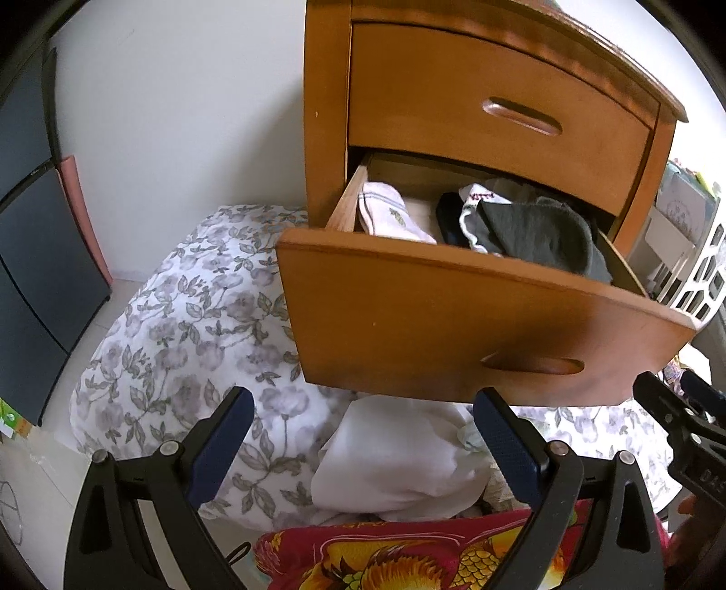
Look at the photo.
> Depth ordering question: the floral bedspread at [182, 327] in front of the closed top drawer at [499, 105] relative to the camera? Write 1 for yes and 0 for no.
0
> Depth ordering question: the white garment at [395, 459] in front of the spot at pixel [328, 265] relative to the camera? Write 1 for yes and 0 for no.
0
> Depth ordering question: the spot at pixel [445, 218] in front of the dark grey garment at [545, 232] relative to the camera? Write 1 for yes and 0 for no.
0
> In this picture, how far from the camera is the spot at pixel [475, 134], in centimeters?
23.2cm
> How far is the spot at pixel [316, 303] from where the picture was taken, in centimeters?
16.5cm
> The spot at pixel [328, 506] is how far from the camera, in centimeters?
24.0cm
